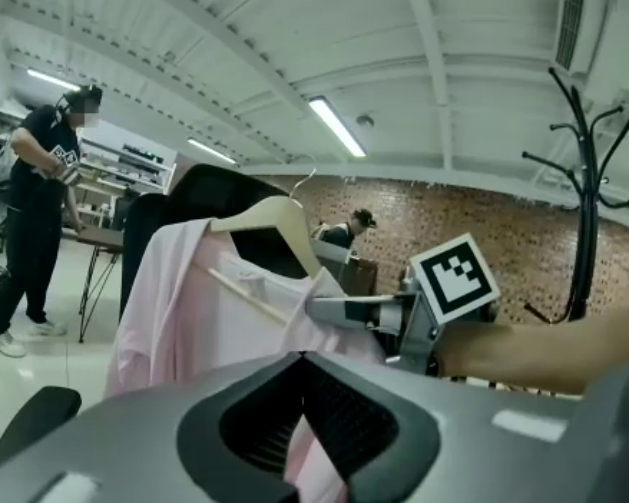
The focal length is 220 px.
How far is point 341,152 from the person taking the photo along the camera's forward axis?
3604 millimetres

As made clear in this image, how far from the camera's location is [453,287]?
17.4cm

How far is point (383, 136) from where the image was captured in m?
2.95

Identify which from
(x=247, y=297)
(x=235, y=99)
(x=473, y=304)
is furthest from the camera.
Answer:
(x=235, y=99)

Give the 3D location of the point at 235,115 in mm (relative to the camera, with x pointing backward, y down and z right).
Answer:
(-3289, -2374, -1345)

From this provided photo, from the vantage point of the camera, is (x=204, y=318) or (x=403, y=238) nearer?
(x=204, y=318)

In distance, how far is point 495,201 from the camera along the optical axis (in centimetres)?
243.3

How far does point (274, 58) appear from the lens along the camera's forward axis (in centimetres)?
187.2

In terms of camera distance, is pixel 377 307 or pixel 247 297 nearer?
pixel 377 307

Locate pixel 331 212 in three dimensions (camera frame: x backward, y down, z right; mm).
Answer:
(-3753, -675, 300)

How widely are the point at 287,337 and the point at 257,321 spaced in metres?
0.05

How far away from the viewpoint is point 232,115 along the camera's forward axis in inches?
128.70

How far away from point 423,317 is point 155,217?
53.9cm

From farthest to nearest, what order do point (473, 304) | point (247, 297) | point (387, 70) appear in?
point (387, 70) > point (247, 297) > point (473, 304)

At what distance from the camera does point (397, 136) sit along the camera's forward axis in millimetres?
2842

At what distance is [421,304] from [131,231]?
56.8 cm

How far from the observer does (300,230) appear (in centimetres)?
28.9

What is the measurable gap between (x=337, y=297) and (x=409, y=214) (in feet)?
10.38

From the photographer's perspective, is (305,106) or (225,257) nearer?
(225,257)

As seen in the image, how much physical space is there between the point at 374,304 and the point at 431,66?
82.98 inches

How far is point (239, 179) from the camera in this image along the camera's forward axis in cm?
51.4

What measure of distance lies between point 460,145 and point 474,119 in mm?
568

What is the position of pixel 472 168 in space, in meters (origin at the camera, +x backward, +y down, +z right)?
(-2.635, -1.176, 2.244)
